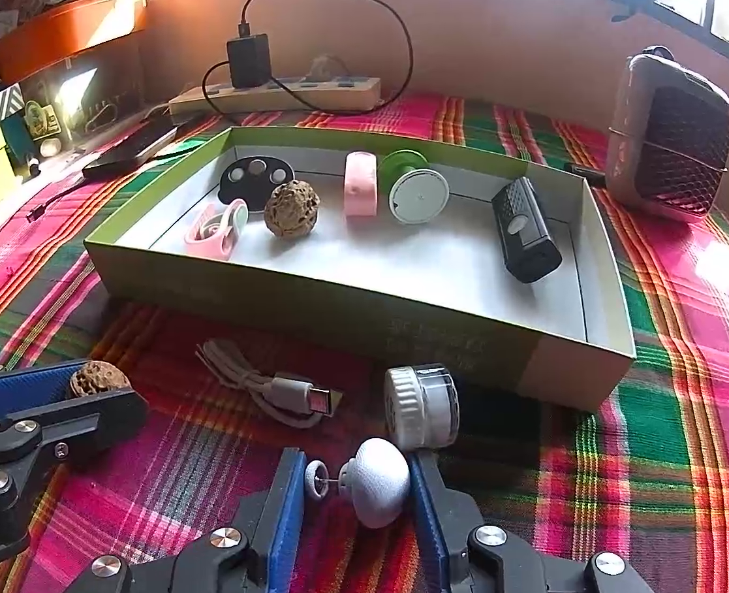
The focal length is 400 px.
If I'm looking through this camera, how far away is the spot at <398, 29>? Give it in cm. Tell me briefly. The spot at <398, 29> sits 43.8 cm from the camera.
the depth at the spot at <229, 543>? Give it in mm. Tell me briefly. Seen from the camera, the spot at <229, 543> lies at a depth of 68 mm.
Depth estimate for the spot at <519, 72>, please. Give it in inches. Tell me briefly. The spot at <519, 72> appears at a camera distance of 17.1 in.
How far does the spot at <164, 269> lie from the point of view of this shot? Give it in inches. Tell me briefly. Measured from the camera, the spot at <164, 269> is 6.1 in away.
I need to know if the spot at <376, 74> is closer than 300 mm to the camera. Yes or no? no
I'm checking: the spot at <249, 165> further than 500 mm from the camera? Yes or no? no
